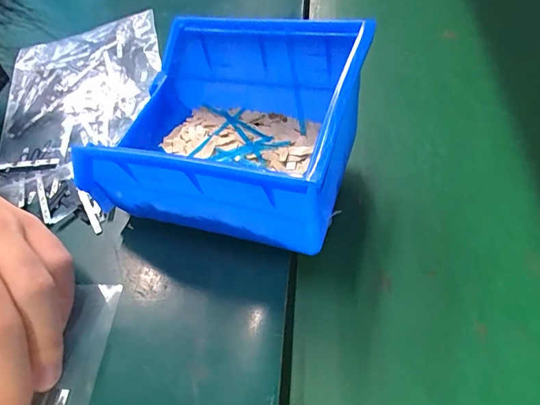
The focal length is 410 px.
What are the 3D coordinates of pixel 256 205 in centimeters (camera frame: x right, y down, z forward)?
(-0.6, 0.1, 18.6)

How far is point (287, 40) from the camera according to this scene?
0.223 metres

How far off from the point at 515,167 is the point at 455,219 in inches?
2.23

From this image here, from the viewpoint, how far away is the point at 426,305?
0.687ft

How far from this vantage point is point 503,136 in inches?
10.76

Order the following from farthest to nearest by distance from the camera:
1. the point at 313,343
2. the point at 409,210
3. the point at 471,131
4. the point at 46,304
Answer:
the point at 471,131
the point at 409,210
the point at 313,343
the point at 46,304

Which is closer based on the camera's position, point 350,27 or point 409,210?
point 350,27

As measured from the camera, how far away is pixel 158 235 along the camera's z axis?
242 millimetres

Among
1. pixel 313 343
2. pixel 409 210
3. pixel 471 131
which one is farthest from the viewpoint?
pixel 471 131

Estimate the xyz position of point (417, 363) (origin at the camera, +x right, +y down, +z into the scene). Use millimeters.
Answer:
(68, 75, 193)

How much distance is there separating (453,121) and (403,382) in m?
0.175

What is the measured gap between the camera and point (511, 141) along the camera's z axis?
27.0cm

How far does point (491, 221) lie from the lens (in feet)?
0.775

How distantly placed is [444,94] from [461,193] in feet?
0.267

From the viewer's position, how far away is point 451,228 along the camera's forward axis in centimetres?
23.7

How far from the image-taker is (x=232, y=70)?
0.813 ft

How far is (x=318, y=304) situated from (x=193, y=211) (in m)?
0.081

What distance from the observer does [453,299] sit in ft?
0.689

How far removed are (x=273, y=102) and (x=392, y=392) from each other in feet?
0.561

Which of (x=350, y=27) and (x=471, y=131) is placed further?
(x=471, y=131)

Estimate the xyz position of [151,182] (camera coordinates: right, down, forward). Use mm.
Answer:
(-59, -10, 203)

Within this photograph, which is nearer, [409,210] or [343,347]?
[343,347]

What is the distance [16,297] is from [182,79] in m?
0.163
